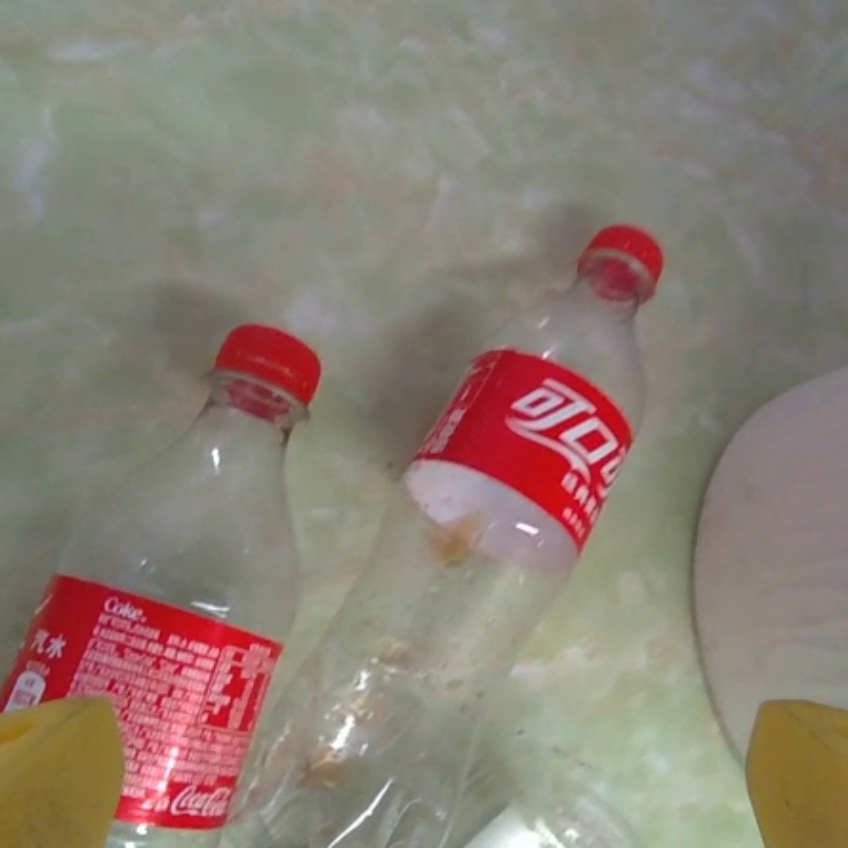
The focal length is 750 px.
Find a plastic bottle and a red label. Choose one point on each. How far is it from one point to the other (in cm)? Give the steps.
Plastic bottle: pixel (168, 608), depth ≈ 17.0 cm
Red label: pixel (185, 677), depth ≈ 16.8 cm
Difference across the image ≈ 1.6 cm
Depth difference = 17.0 - 16.8 = 0.2 cm
Total distance = √(difference across the image² + depth difference²) = √(1.6² + 0.2²) = 1.6 cm
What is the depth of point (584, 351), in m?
0.254
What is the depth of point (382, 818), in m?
0.187
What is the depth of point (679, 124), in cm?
36.7
